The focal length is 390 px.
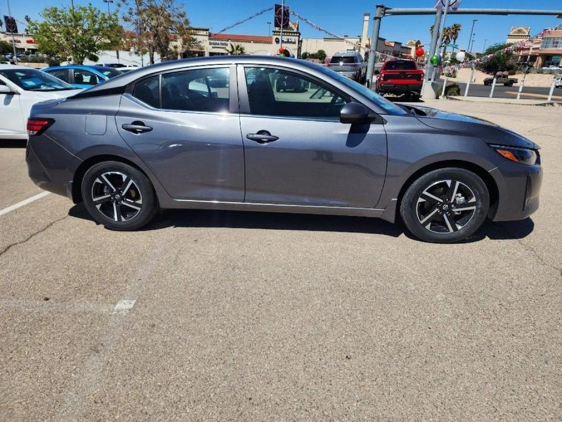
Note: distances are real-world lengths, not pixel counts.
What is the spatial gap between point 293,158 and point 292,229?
865mm

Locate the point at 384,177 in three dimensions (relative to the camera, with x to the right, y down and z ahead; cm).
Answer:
(91, -29, 338)

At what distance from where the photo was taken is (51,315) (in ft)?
8.36

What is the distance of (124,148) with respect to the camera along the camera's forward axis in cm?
352

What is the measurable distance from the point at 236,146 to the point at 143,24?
116 ft

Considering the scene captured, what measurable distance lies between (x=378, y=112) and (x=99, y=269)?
8.81 ft

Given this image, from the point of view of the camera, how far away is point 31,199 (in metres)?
4.75

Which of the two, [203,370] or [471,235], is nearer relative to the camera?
[203,370]

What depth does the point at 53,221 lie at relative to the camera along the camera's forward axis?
4098 mm

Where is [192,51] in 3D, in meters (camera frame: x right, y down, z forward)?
(-10.77, -19.29, 46.75)

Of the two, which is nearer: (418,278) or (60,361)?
(60,361)

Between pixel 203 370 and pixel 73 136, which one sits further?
pixel 73 136

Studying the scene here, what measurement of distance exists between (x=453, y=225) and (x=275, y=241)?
1.66m

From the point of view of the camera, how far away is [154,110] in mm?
3504

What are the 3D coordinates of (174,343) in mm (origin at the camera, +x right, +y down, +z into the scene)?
(-640, 791, 2305)

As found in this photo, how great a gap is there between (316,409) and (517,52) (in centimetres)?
8958

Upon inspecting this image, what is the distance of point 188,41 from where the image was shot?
37.7 metres

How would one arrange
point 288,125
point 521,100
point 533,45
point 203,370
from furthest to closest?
1. point 533,45
2. point 521,100
3. point 288,125
4. point 203,370

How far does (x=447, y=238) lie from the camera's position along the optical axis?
11.8 ft

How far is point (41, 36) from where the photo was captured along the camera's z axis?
94.1 feet

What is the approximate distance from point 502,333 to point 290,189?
1946mm

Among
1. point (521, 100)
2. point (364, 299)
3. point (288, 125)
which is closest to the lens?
point (364, 299)

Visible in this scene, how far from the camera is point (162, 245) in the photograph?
355 centimetres
